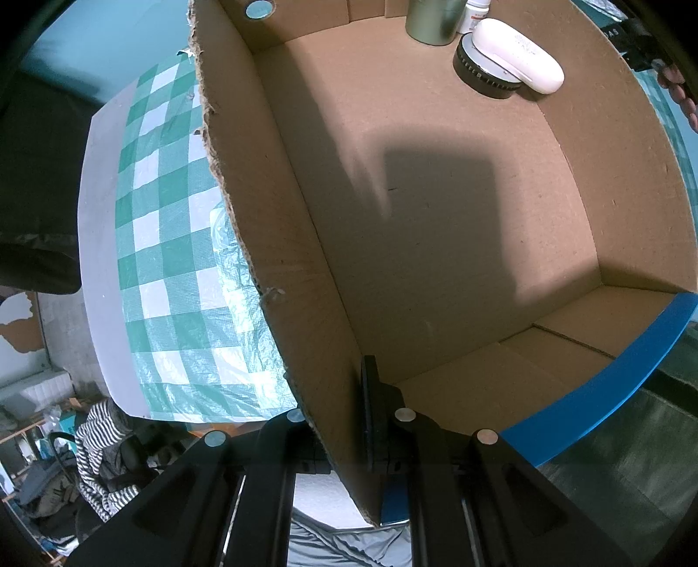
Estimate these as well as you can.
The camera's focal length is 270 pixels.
Between the surface at [519, 360] and the surface at [179, 216], the distance is 25.9 cm.
From the viewpoint of this photo, the surface at [521, 151] is 14.1 cm away.
The distance of the surface at [521, 151] from the surface at [353, 100] is about 12.3 cm.
Of the two, the surface at [519, 360] and the surface at [284, 115], the one nearest the camera is the surface at [519, 360].
From the surface at [526, 216] to the surface at [143, 141] it is 34.3 cm.
The camera's distance to the surface at [179, 216] comes out to 18.1 cm.
From the lens, the surface at [526, 216] is about 14.7 cm away.
